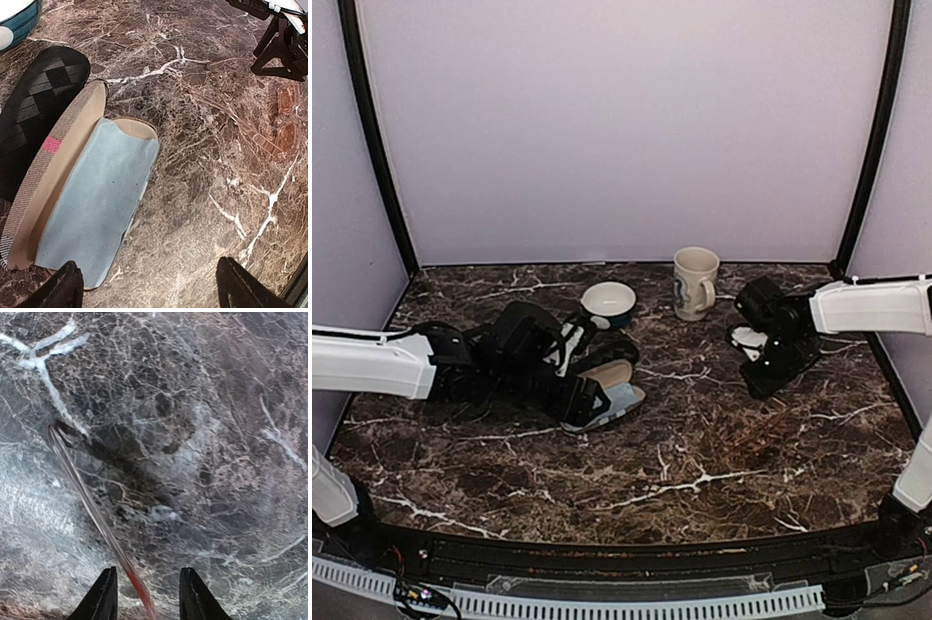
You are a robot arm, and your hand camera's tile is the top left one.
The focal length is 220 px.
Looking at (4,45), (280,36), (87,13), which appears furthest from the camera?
(87,13)

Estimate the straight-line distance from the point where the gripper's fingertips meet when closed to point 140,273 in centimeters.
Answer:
10.9

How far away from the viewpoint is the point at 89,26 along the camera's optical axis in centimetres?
25.1

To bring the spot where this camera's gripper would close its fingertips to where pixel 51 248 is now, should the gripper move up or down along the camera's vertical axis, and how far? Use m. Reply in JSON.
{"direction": "down", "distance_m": 0.018}

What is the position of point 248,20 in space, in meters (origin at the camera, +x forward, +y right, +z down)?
(0.374, 0.200, -0.277)

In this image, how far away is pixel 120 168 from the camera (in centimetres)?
19.7

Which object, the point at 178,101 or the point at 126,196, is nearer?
the point at 126,196

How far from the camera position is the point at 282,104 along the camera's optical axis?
0.316 m

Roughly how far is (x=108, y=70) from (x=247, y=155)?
7.76 inches

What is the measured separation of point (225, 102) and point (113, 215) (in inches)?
7.86

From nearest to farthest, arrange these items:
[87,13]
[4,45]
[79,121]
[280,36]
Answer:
[79,121] < [4,45] < [280,36] < [87,13]

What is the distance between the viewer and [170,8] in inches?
12.17

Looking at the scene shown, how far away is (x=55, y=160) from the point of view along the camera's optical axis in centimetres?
12.9

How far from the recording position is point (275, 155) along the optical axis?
276mm

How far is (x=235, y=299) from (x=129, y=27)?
31.2cm

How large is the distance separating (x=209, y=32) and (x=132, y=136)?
0.774ft

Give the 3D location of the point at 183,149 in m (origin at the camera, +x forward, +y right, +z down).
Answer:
(0.236, 0.032, -0.005)

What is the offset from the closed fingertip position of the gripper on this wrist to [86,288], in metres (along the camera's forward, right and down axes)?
(0.054, -0.051, 0.052)

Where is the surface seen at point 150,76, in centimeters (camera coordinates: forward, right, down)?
(25.2, -0.4, -9.2)

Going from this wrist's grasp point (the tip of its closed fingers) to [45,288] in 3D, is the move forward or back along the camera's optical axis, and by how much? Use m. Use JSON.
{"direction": "back", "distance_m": 0.030}

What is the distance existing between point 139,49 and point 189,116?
0.108m

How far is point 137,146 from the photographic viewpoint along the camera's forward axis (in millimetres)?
205

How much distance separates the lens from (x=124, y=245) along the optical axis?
7.45 inches

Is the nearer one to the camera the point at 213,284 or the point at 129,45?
the point at 213,284

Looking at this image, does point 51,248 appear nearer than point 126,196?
Yes

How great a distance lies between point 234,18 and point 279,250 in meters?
0.406

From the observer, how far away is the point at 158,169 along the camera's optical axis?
22.1 centimetres
